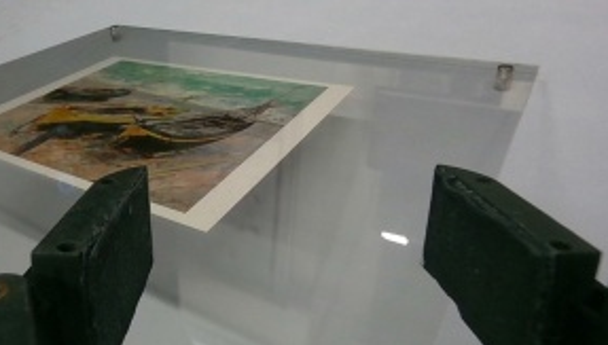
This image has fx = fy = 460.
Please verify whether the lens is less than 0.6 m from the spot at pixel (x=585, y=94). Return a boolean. true
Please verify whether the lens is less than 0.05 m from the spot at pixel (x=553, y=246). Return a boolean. false
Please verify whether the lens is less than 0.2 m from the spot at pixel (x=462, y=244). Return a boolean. true
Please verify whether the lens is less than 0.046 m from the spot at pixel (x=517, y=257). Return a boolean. false
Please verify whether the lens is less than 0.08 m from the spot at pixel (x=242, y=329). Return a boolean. false
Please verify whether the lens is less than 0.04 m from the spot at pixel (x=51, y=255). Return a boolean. false
